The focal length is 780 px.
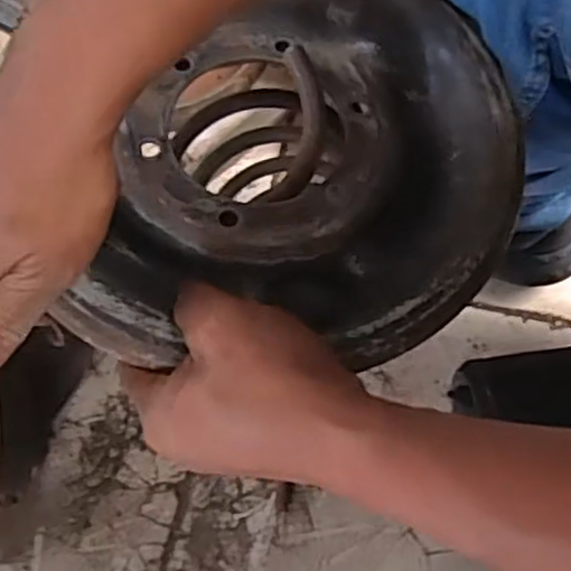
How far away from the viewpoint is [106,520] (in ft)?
2.07

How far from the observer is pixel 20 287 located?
30.6 centimetres

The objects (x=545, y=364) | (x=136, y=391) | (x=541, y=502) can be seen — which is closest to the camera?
(x=541, y=502)

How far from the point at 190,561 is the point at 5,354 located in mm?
363

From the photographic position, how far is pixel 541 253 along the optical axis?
63.3 cm

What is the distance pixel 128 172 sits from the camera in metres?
0.39

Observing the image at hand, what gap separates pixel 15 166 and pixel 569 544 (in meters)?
0.24

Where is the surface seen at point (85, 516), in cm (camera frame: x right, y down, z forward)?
(-16.0, 18.5, 63.1)

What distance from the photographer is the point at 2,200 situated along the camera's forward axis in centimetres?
29.5

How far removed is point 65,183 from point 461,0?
256 mm

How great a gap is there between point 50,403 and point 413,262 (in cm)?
40.3

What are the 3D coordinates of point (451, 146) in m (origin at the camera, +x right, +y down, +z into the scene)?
(0.090, -0.076, 0.418)

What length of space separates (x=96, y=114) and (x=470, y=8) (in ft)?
0.79

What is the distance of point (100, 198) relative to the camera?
0.31 m

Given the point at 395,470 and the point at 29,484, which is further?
the point at 29,484

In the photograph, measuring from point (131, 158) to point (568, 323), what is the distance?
0.43 m

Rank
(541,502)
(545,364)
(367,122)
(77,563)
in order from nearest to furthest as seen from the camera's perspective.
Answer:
1. (541,502)
2. (367,122)
3. (545,364)
4. (77,563)

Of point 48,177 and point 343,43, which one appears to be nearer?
point 48,177

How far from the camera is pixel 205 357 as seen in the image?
1.024 ft

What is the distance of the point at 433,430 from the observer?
0.958 ft

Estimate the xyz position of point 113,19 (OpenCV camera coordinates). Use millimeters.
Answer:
(-65, -100, 288)

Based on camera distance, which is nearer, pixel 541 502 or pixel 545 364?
pixel 541 502

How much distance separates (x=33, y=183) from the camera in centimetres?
29.6
